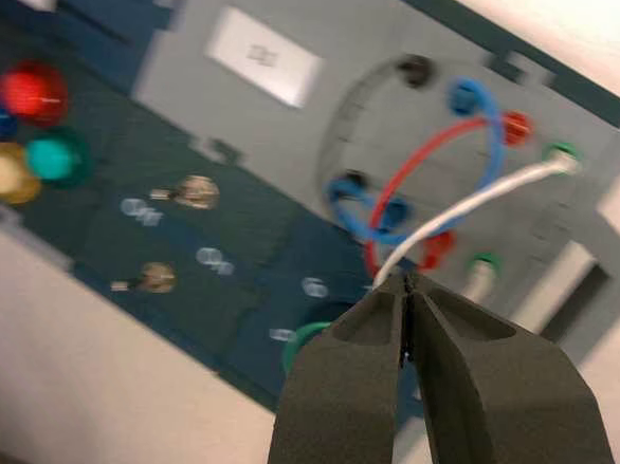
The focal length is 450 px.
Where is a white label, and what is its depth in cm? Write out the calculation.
Pixel: (248, 47)
Edges: (216, 27), (311, 86)
Apparent size = √((311 - 216)² + (86 - 27)²) = 112 px
Real size ≈ 5.1 cm
Depth = focal length × real size / apparent size = 450 × 5.1 / 112 = 20.5 cm
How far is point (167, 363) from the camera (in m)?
0.346
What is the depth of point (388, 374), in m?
0.075
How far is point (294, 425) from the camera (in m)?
0.069
